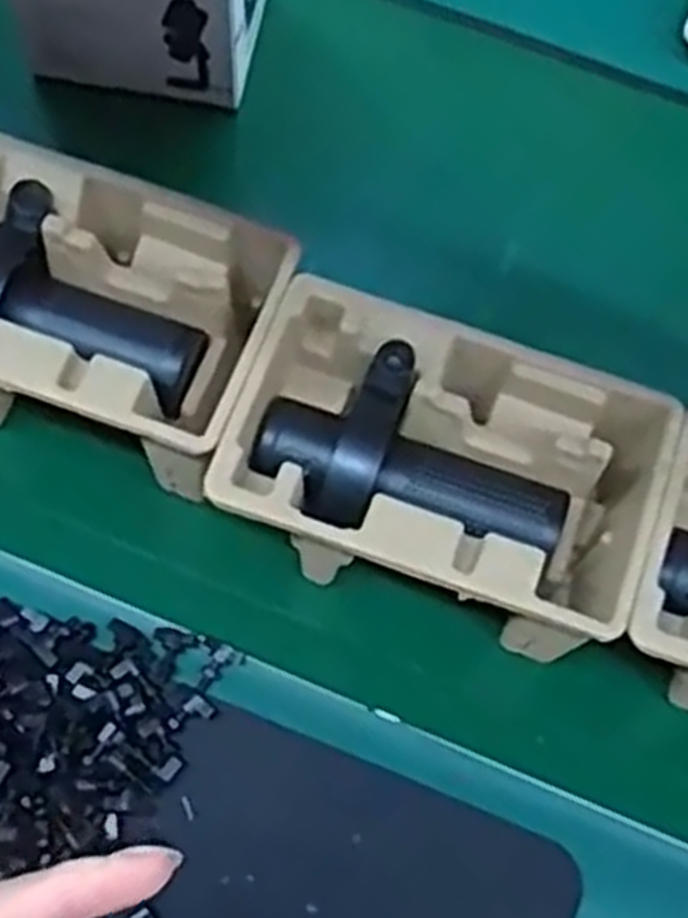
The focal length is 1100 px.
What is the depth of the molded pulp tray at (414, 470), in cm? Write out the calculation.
Edge pixels: (236, 400), (646, 545)
Actual span: about 24.7 cm
Span in the image = sqrt((646 - 236)^2 + (545 - 400)^2) = 435 px
Depth = focal length * actual span / span in the image = 1100 * 24.7 / 435 = 62.5 cm
